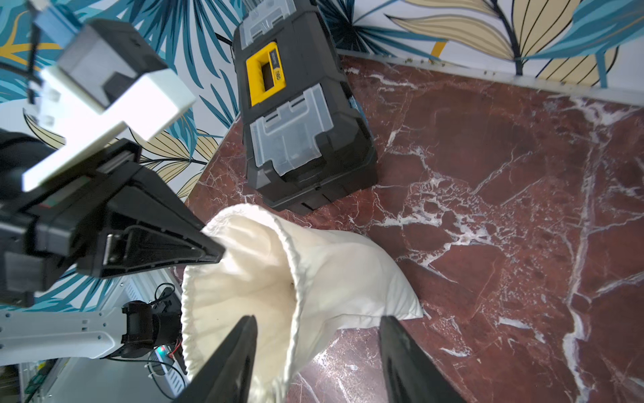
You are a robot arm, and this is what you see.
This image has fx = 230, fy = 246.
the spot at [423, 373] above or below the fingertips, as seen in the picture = Below.
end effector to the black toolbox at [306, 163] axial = 25 centimetres.
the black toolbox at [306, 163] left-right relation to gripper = Left.
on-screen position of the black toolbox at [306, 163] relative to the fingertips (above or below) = Above.
